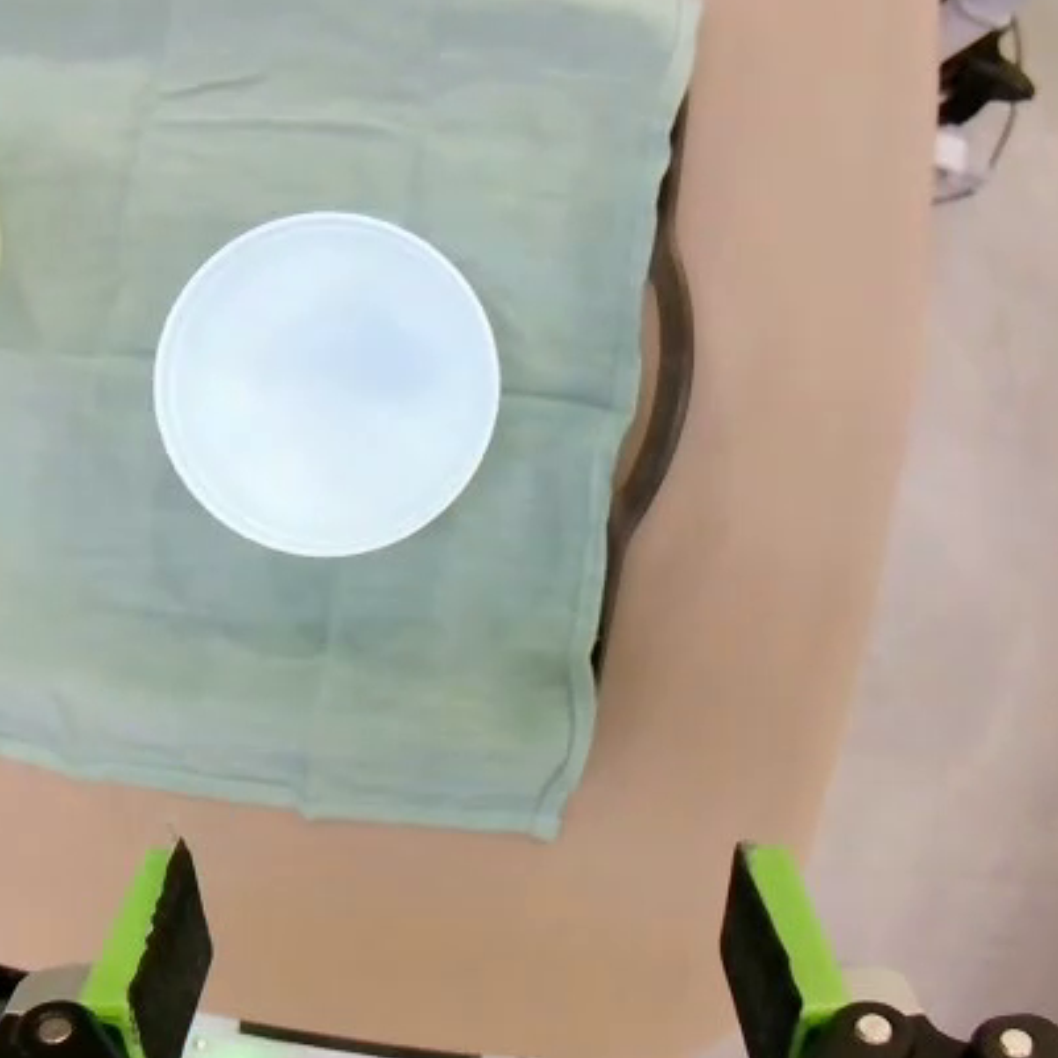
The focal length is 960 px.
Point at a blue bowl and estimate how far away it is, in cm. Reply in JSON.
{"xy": [328, 383], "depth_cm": 30.6}
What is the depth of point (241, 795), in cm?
39.2
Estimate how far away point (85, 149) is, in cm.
33.5
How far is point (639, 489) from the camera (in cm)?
33.6
